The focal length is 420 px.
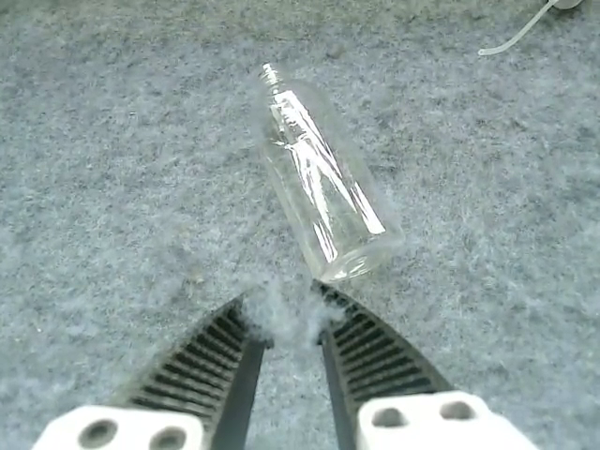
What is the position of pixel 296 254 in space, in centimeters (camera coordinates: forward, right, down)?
(19.8, -0.2, 1.3)

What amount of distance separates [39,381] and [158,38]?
198 mm

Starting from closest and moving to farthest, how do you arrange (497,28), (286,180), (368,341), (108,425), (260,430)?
(108,425)
(368,341)
(260,430)
(286,180)
(497,28)

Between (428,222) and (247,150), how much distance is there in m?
0.099

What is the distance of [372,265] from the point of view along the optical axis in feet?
0.636

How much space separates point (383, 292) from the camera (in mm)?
189

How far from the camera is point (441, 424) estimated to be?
7.4cm

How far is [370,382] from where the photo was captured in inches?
3.55

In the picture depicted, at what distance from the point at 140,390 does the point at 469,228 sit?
163 mm

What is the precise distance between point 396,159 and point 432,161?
0.72 inches

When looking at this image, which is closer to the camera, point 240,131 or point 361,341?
point 361,341

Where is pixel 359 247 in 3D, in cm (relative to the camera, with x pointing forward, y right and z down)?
(19.3, 2.7, 0.9)

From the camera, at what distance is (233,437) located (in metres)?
0.090

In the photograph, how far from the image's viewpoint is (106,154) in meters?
0.225

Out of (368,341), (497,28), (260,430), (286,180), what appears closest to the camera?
(368,341)

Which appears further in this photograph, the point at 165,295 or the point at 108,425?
the point at 165,295

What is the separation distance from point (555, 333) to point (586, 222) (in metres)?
0.057

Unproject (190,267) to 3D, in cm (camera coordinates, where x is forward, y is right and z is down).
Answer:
(19.7, -5.1, 1.9)

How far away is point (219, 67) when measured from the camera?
0.248 metres

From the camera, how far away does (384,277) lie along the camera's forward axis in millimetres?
191

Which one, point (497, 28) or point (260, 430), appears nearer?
point (260, 430)

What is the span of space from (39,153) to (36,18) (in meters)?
0.110

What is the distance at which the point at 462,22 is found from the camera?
0.254m
